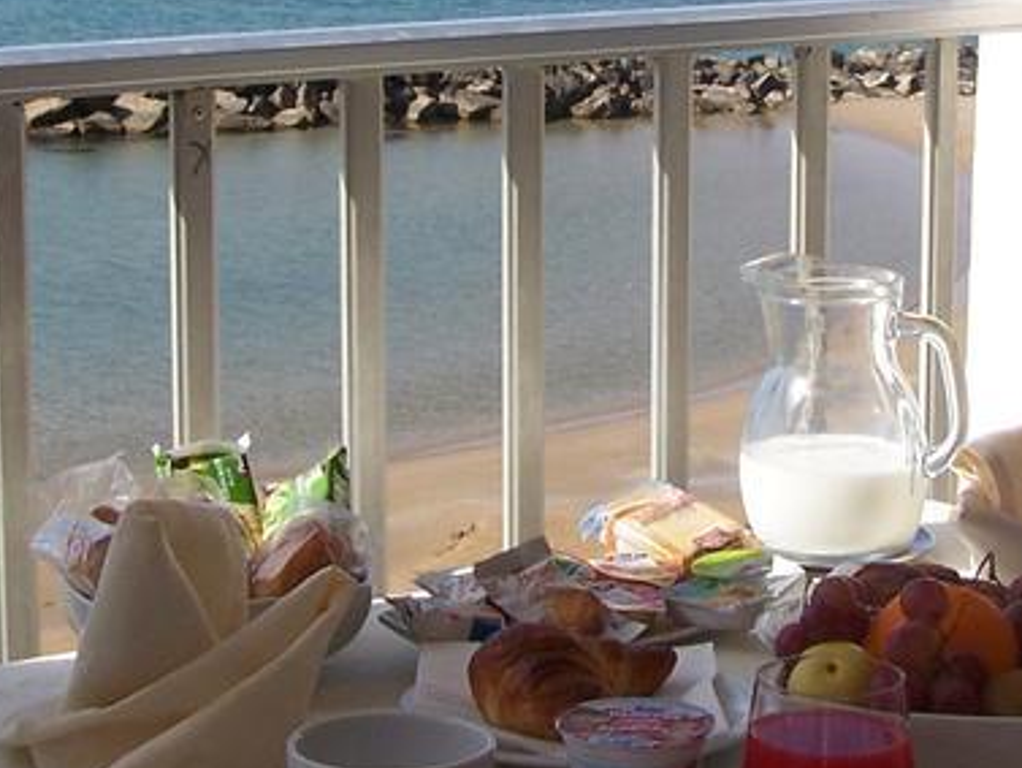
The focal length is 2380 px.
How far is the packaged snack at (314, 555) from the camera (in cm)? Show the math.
Endpoints: (251, 575), (365, 553)
Real span: about 7.3 cm
Span in the image = sqrt((365 - 251)^2 + (575 - 553)^2) = 116 px
Distance = focal length * real span / span in the image = 2380 * 7.3 / 116 = 149.8 cm
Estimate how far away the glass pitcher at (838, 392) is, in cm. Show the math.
Endpoints: (822, 257), (822, 568)
Real span: about 22.2 cm
Span in the image = 568 - 257 = 311 px
Distance = focal length * real span / span in the image = 2380 * 22.2 / 311 = 169.9 cm
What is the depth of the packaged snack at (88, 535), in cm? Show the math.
Endpoints: (123, 457), (63, 585)
Real span: about 9.2 cm
Span in the image = sqrt((123 - 63)^2 + (585 - 457)^2) = 141 px
Distance = focal length * real span / span in the image = 2380 * 9.2 / 141 = 155.3 cm
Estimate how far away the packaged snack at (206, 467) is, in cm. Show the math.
Endpoints: (154, 471), (255, 471)
Real span: about 7.0 cm
Span in the image = 255 - 154 = 101 px
Distance = focal length * real span / span in the image = 2380 * 7.0 / 101 = 165.0 cm
